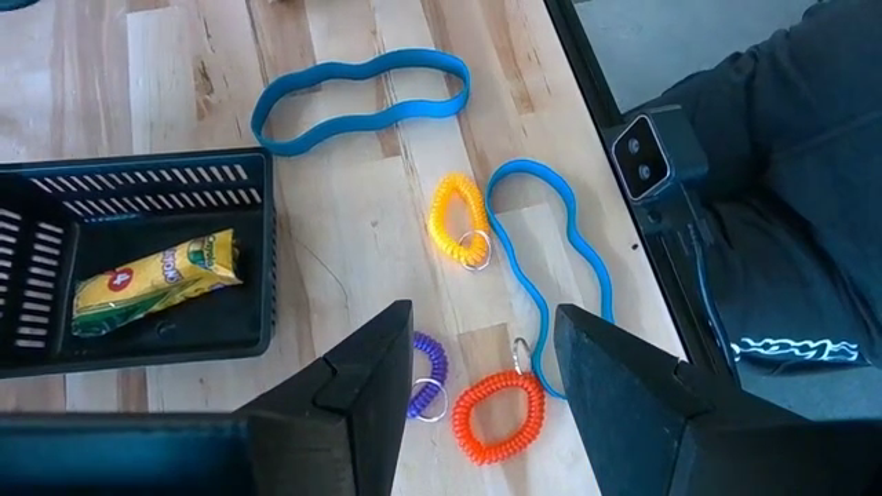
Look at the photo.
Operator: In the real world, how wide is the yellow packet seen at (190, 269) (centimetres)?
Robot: About 3 centimetres.
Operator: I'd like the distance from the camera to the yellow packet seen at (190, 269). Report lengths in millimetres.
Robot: About 247 millimetres.
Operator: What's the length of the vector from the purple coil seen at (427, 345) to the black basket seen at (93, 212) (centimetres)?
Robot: About 22 centimetres.
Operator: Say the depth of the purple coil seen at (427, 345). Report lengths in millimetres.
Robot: About 264 millimetres.
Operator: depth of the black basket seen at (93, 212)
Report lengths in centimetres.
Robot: About 27 centimetres.
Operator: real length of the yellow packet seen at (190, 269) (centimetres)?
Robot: About 9 centimetres.
